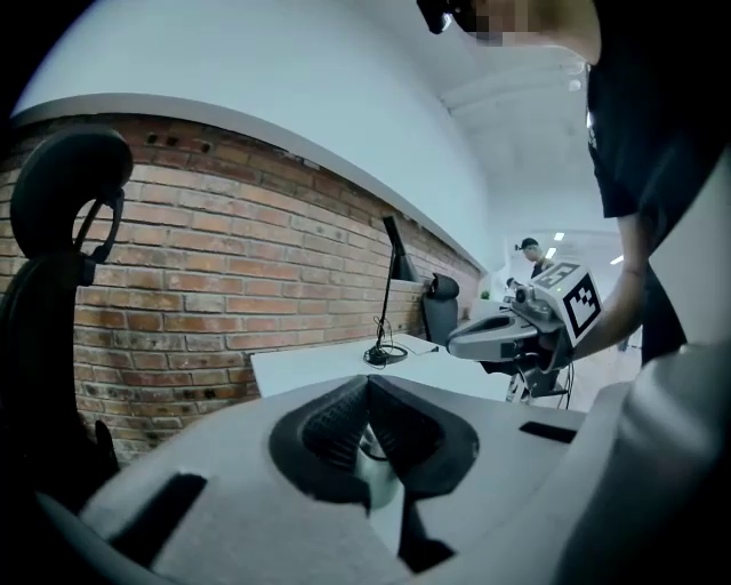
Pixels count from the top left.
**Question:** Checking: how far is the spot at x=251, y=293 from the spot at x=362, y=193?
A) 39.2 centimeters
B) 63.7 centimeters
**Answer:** B

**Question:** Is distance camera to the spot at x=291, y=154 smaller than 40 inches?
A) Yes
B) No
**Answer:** A

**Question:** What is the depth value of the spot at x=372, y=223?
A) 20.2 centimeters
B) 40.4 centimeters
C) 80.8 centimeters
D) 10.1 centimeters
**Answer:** C

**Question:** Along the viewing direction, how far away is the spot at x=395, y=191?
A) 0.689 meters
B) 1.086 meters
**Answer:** A

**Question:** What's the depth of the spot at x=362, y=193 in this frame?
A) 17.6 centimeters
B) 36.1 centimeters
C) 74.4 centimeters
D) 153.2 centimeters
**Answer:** C

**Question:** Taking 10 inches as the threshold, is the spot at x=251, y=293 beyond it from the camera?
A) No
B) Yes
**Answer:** B

